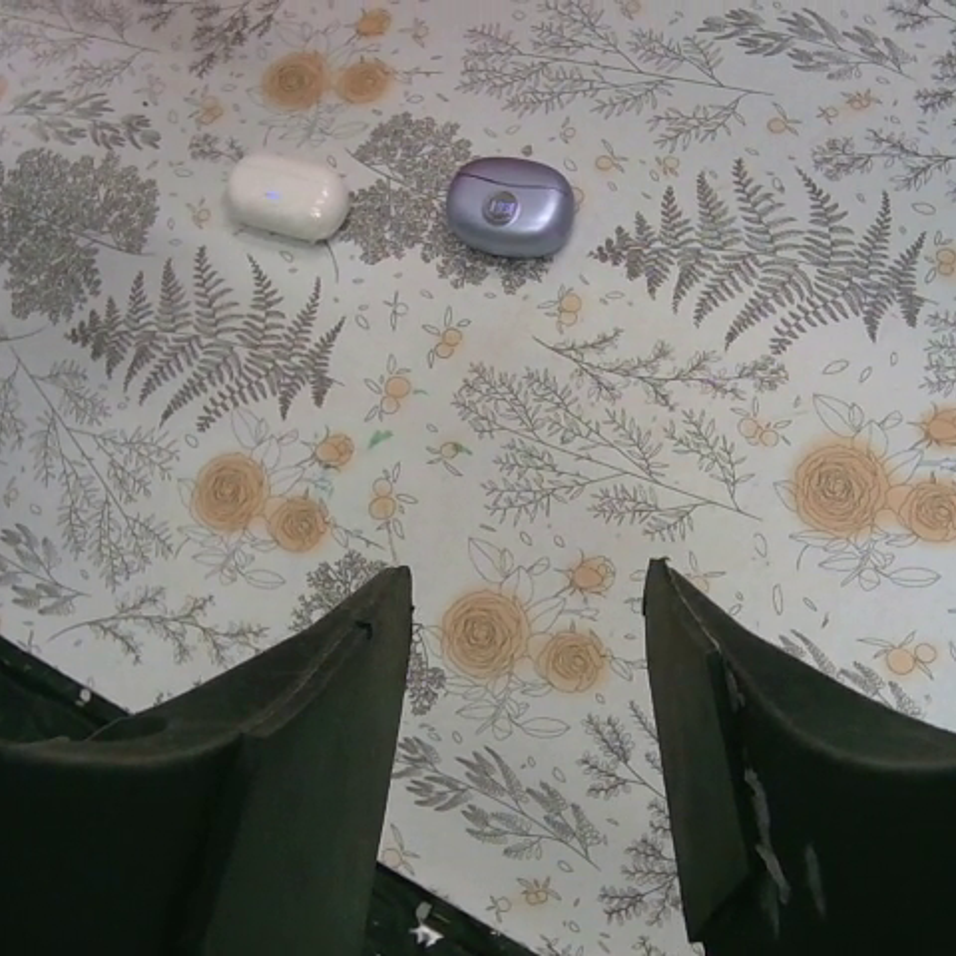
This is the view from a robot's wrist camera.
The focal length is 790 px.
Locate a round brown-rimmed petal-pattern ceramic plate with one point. no round brown-rimmed petal-pattern ceramic plate in this image
